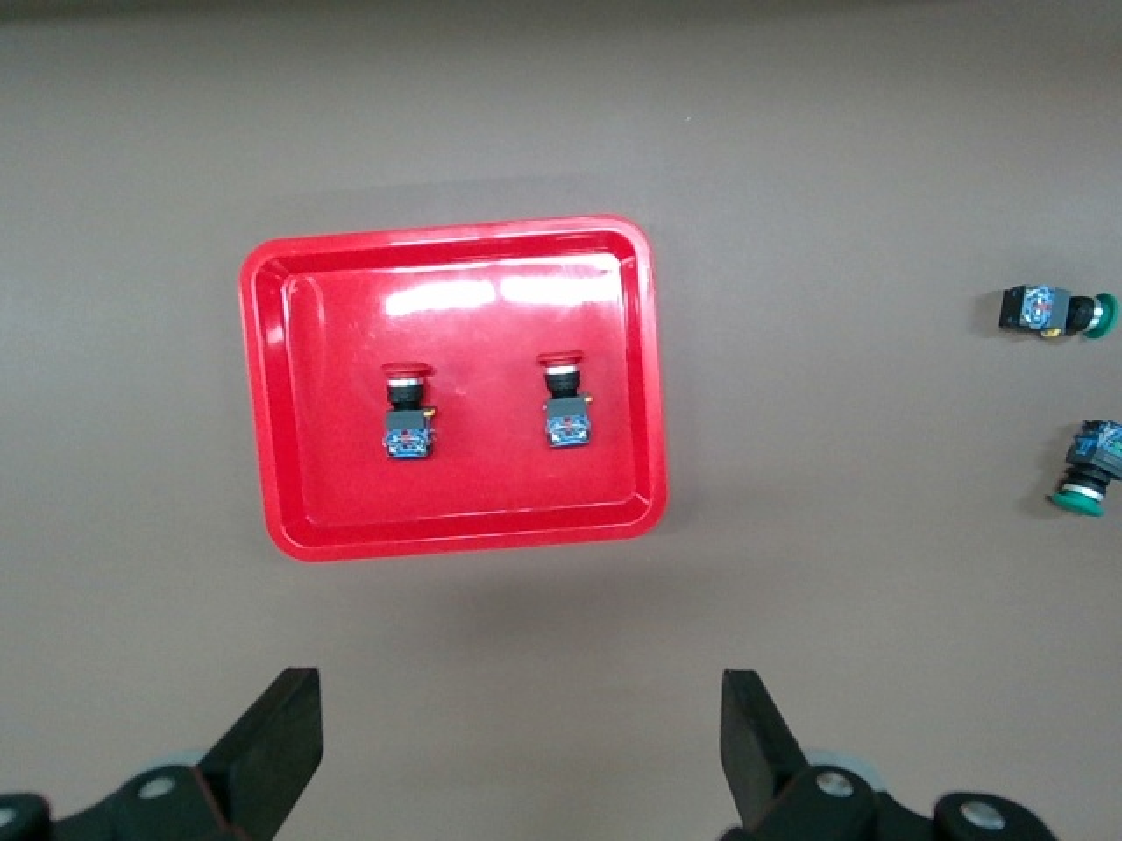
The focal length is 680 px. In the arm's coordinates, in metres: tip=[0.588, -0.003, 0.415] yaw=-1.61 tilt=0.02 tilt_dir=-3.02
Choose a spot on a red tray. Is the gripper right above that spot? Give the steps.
Red tray: pixel (465, 298)
Where the gripper would land: (552, 450)
Offset right in the picture ~ -0.071 m
Offset up in the picture ~ 0.126 m
Picture right, in the arm's axes = (cos(yaw), sin(yaw)) = (cos(-1.61), sin(-1.61)) = (-0.039, -0.999)
Picture up, in the arm's axes = (-sin(yaw), cos(yaw)) = (0.999, -0.039)
Move = offset right * picture right + offset up * picture up = -0.071 * (-0.039, -0.999) + 0.126 * (0.999, -0.039) = (0.129, 0.066) m
New position = tip + move = (0.588, -0.003) + (0.129, 0.066) = (0.717, 0.063) m
Length of the move = sqrt(0.129**2 + 0.066**2) = 0.145 m
Lined up (within 0.02 m)? 0.145 >= 0.02, so no
